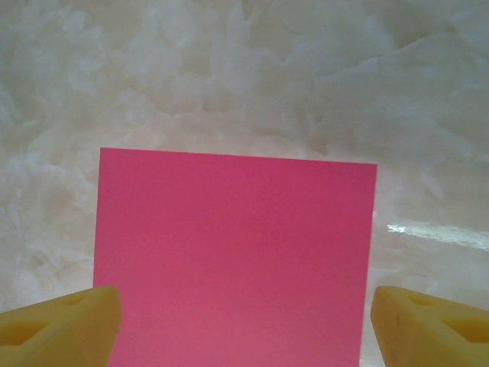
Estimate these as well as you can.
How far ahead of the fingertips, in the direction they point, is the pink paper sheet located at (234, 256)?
approximately 0.087 meters
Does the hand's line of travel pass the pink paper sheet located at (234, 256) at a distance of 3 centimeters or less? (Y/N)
N
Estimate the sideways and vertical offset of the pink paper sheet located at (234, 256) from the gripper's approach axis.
left 0.007 meters; down 0.053 meters
